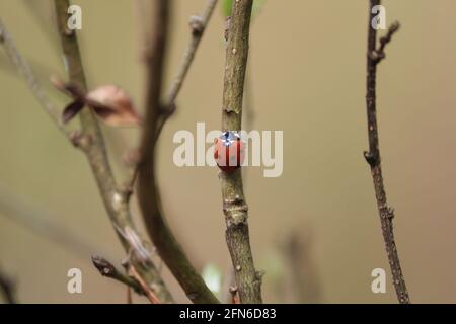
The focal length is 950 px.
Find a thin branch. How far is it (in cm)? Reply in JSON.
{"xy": [116, 273], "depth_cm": 16.8}
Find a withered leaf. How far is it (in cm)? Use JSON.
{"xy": [112, 105], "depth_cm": 14.6}
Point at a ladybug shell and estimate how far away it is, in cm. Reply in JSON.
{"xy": [229, 154], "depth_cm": 16.3}
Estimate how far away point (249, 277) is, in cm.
16.6
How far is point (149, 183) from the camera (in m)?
0.132
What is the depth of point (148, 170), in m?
0.130
